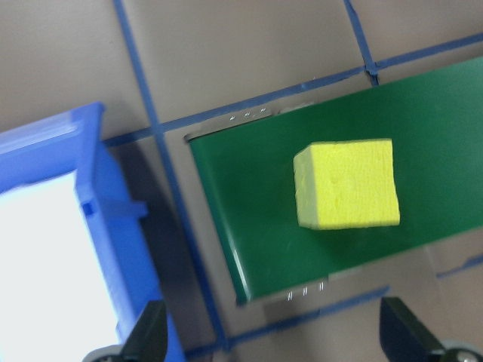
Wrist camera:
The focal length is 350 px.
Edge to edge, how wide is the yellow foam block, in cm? 7 cm
